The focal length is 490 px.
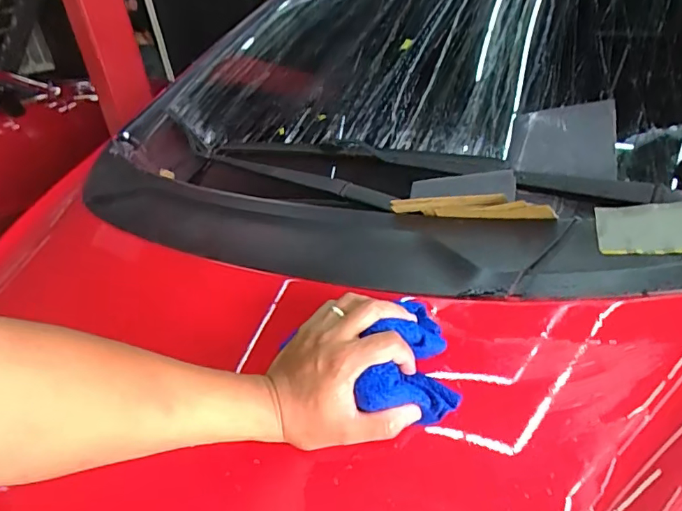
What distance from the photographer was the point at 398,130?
2.744 feet

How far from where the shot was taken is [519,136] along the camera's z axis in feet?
2.320

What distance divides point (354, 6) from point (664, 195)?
35.89 inches

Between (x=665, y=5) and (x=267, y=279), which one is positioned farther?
(x=665, y=5)

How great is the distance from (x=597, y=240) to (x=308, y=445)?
1.155ft

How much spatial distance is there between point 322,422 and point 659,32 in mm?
783

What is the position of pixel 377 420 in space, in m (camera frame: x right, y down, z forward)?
(0.031, 0.135, 0.403)

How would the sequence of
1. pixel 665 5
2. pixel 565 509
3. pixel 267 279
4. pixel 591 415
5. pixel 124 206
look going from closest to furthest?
pixel 565 509 < pixel 591 415 < pixel 267 279 < pixel 665 5 < pixel 124 206

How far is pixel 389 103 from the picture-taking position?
2.928 ft

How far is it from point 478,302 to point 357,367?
0.495 feet

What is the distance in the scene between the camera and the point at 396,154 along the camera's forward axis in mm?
800

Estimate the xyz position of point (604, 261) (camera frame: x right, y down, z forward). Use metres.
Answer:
(0.267, 0.006, 0.488)

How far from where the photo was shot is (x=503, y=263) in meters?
0.517

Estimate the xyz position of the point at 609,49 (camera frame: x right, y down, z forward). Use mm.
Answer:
(429, -329, 766)

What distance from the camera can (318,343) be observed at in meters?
0.427

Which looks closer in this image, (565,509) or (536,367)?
(565,509)

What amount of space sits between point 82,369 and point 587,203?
55.8 cm

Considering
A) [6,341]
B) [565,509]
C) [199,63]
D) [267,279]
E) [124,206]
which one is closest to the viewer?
[6,341]

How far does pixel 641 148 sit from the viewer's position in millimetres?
629

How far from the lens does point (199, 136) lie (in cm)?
117.1

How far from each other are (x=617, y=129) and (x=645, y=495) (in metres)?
0.494

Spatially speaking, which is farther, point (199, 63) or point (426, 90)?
point (199, 63)

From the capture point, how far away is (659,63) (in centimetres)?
70.2
